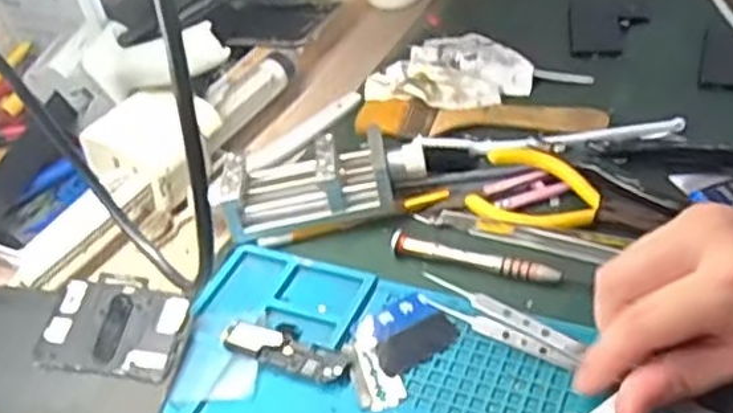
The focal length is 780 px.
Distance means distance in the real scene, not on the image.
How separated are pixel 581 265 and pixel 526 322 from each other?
68 mm

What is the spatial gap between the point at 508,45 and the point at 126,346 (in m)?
0.34

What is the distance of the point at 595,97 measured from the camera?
1.745 ft

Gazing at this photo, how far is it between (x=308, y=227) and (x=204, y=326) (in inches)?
3.31

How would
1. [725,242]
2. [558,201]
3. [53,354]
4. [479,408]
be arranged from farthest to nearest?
[558,201]
[53,354]
[479,408]
[725,242]

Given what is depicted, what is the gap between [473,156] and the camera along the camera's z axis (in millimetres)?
490

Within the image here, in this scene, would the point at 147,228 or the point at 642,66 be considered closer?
the point at 147,228

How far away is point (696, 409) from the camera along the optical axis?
1.095ft

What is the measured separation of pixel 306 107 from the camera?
59.0cm

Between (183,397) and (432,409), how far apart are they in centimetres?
12.1

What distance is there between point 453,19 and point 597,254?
0.27 metres

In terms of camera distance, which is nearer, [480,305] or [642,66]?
[480,305]

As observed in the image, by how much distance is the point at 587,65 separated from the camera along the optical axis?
556 mm

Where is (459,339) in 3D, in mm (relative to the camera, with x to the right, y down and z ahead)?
(46, 66, 388)

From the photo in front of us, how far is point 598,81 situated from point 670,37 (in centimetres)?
7.5

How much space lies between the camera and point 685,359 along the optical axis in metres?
0.32

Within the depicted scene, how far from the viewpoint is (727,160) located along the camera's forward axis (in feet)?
1.48

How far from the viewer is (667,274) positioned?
318mm

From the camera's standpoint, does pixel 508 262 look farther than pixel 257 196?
No

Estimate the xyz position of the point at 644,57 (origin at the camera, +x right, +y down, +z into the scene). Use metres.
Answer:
(0.200, -0.107, 0.552)

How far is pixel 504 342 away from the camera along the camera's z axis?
1.253 feet

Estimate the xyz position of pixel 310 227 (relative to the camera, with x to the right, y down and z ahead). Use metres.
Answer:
(-0.032, 0.012, 0.460)

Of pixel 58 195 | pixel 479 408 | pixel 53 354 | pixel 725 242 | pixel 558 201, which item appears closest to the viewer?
pixel 725 242
